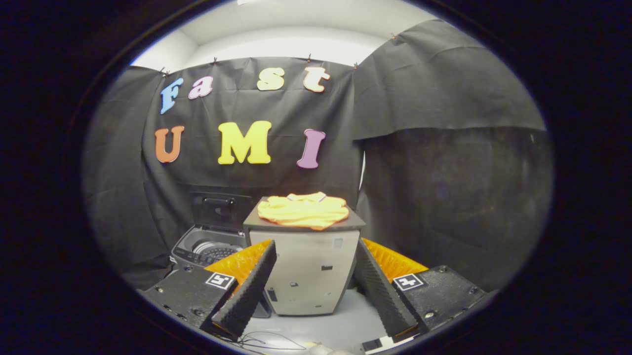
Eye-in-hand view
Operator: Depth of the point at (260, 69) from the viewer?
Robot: About 812 millimetres
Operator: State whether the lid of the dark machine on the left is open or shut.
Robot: The lid is open.
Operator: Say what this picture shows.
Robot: A fisheye view from a gripper shows a folded yellow-orange cloth on a pale cabinet, beside an open dark machine, with black curtains and colourful letters behind.
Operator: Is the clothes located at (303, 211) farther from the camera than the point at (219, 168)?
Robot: No
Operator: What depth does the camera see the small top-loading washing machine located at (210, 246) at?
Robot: About 618 millimetres
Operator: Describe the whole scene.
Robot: Black curtains surround a small area, with large colourful letters spelling "Fast UMI" hung at the back. A pale grey cabinet stands in the middle with a yellow-orange cloth on top, and to its left is a dark machine with its lid up. Two orange and black gripper fingers reach in from the bottom of the view.
